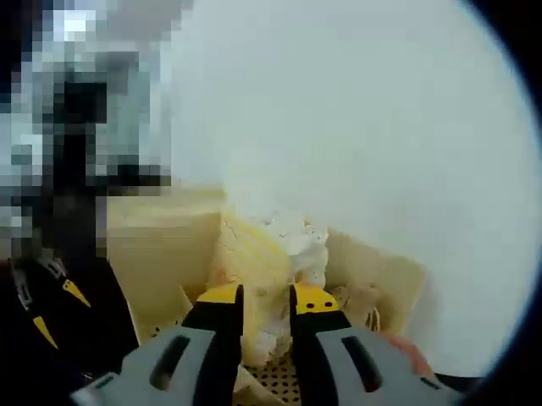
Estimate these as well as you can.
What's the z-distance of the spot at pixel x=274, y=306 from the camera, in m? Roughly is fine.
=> Around 0.11 meters
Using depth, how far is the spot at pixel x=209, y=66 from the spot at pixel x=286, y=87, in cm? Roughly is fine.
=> Around 32 centimeters
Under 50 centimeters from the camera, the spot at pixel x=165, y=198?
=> Yes
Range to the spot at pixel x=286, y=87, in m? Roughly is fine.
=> Around 0.21 meters
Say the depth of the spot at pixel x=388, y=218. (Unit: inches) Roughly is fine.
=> Around 6 inches
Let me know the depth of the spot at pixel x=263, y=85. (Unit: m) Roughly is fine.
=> Around 0.24 meters
